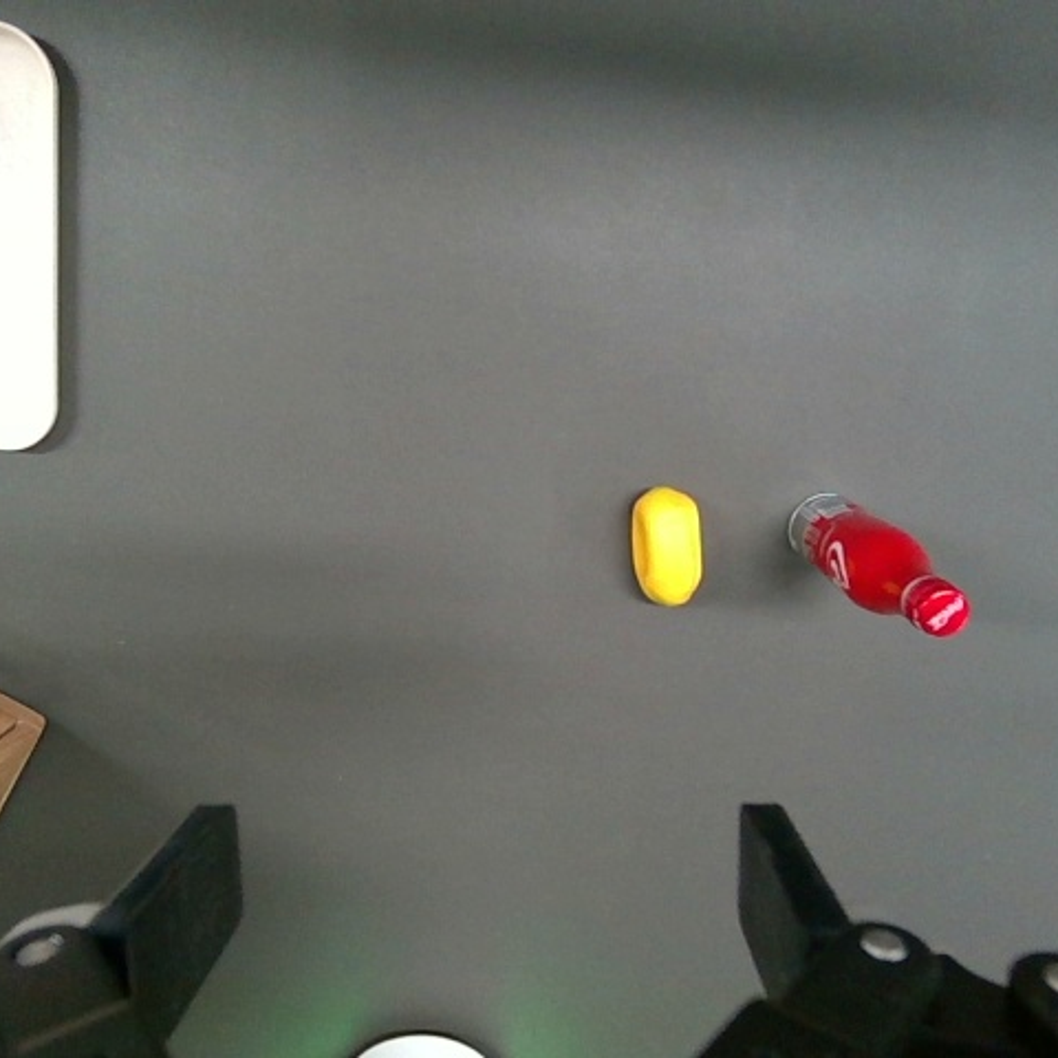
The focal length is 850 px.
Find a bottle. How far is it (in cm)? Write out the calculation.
Position in the image: (871, 560)
Edges: (851, 599), (909, 536)
Apparent span = sqrt((909 - 851)**2 + (599 - 536)**2) = 86 px
Actual span ~ 4.9 cm
Distance from the camera = focal length * actual span / apparent span = 850 * 4.9 / 86 = 48.4 cm
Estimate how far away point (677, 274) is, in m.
0.564
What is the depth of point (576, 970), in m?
0.682
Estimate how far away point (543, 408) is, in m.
0.582
